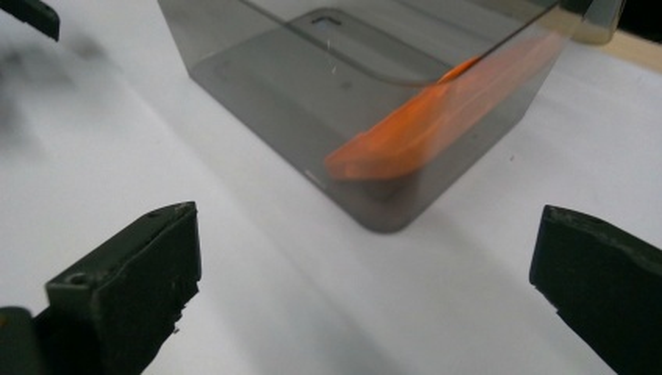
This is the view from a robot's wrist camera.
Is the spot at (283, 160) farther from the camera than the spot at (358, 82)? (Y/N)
Y

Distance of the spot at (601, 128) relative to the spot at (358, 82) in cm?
Best guess: 21.1 centimeters.

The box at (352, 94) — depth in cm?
Maybe 13.3 centimeters.

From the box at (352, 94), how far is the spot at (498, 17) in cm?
Around 25.4 centimeters, point to point.

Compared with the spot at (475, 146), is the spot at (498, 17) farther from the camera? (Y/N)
Y

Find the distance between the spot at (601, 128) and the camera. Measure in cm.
23.6 centimeters.

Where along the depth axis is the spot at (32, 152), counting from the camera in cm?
It's about 23.2 centimeters away.

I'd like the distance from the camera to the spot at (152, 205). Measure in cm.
It's roughly 20.2 centimeters from the lens.

